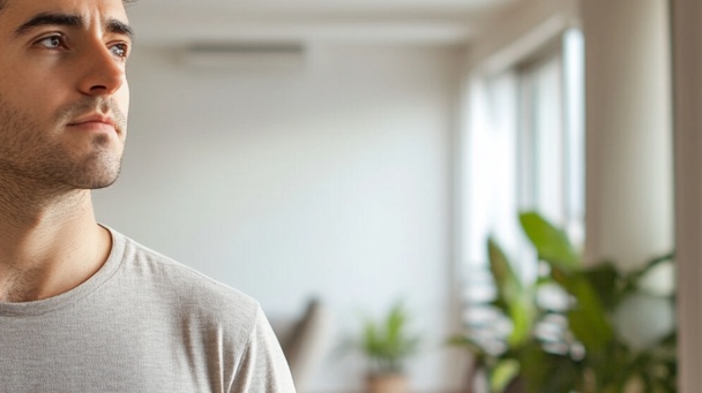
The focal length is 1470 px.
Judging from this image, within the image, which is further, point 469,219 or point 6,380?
point 469,219

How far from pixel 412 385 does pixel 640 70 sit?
6352mm

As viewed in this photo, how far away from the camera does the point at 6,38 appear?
129 cm

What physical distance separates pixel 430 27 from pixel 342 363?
2883 millimetres

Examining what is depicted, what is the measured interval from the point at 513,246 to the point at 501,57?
4.41 ft

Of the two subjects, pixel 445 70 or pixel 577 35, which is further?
pixel 445 70

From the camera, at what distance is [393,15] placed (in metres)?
9.43

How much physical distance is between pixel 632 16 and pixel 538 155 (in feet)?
14.6

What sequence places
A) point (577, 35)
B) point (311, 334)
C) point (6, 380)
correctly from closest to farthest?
point (6, 380), point (577, 35), point (311, 334)

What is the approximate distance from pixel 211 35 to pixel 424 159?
82.2 inches

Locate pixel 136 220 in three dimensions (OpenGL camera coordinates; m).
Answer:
(-1.64, -0.19, -11.30)

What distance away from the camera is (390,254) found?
11.4 meters

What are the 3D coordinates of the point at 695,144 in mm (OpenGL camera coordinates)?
(1102, 166, -4708)

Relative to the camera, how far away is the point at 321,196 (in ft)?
37.5

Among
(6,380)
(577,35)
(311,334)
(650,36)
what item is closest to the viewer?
(6,380)

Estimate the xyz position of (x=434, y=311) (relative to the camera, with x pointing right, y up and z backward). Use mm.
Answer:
(655, -904, -11477)

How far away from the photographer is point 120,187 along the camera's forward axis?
11.5m

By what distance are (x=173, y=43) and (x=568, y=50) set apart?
12.2ft

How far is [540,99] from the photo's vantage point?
32.5ft

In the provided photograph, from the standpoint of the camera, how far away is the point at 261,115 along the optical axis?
11455 mm

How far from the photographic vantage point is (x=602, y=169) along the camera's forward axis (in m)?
5.52

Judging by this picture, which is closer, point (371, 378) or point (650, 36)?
point (650, 36)

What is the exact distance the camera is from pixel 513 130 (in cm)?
1086
